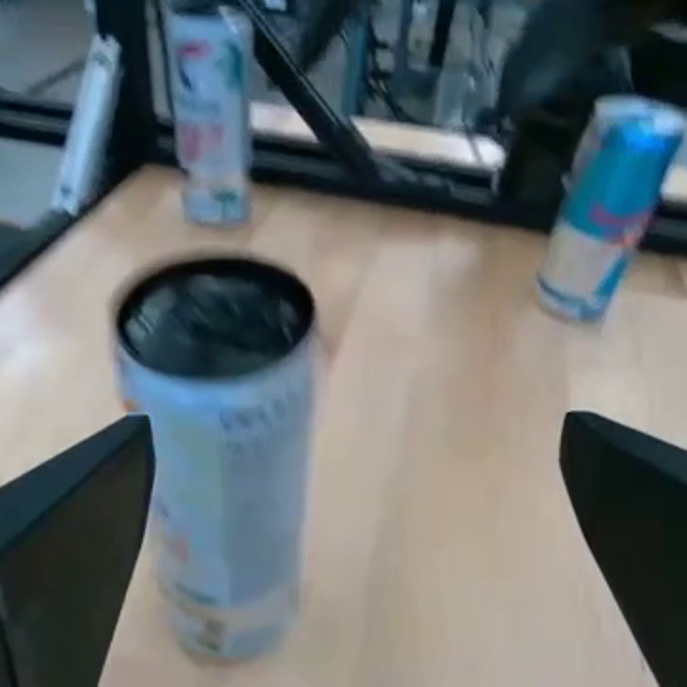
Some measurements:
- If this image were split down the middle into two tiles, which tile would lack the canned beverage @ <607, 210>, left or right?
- left
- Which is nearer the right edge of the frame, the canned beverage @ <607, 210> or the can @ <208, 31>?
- the canned beverage
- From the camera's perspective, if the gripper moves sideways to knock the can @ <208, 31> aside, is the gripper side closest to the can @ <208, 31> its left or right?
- left
